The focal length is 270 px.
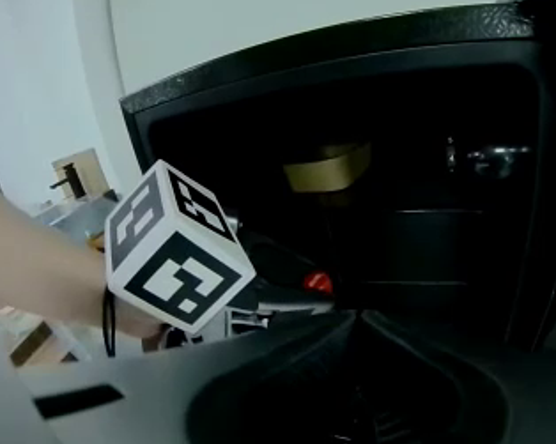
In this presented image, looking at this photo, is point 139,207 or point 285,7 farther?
point 285,7

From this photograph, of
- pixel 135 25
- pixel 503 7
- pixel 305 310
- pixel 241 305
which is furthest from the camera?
pixel 135 25

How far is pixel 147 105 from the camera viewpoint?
0.788ft

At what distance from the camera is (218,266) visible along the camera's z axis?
0.560ft

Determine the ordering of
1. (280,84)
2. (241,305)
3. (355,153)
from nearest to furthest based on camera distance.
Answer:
(280,84)
(241,305)
(355,153)

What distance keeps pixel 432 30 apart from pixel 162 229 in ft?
0.603

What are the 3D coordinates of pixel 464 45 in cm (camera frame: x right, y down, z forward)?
(9.6, -9.5, 9.9)

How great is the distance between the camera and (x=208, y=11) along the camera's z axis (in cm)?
88.0

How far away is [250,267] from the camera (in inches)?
7.21

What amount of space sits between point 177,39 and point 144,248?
1.186 metres

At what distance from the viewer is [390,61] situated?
12.5cm

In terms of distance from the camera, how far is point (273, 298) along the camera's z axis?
223 millimetres

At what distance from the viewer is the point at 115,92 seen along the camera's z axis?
118.9 cm

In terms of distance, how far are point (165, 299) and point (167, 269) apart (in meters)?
0.022

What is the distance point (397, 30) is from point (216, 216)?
0.567ft

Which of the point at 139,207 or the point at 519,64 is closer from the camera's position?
the point at 519,64

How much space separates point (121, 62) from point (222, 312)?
1.451 metres

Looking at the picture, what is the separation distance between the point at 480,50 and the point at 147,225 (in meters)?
0.209

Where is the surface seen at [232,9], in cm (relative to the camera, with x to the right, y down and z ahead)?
(-21.7, -77.6, 84.4)

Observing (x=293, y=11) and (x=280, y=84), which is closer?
(x=280, y=84)

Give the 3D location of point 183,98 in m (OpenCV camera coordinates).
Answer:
(-0.084, -0.100, 0.215)

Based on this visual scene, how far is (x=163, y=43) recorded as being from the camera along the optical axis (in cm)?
101.8

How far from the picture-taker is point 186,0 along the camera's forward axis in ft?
2.915
